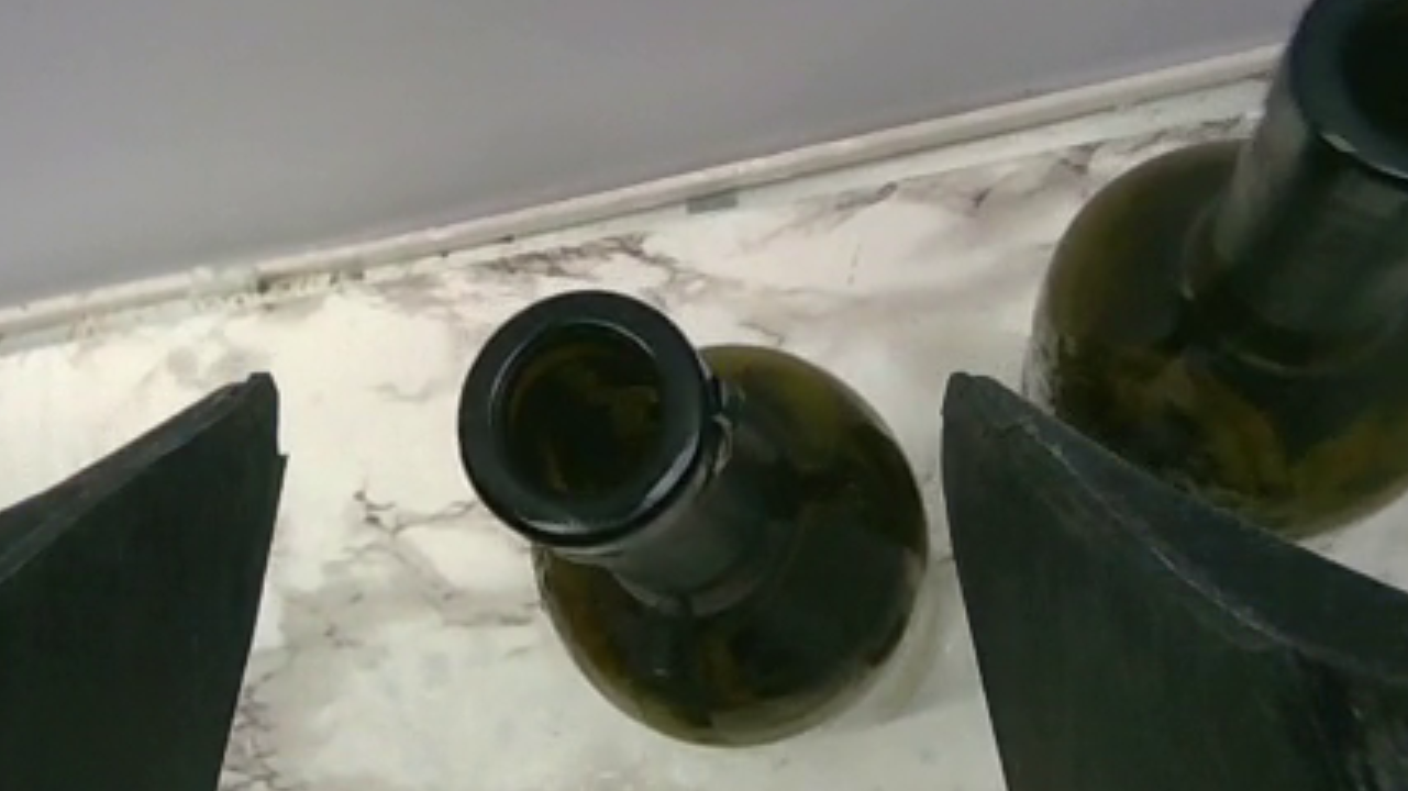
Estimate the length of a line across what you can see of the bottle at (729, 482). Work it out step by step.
True size ≈ 6.7 cm
Edge pixels: (541, 590), (864, 406)
Size in pixels = √((864 − 541)² + (590 − 406)²) = 372 px
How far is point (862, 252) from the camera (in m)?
0.449
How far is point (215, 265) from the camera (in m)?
0.503
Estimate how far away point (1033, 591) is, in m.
0.114
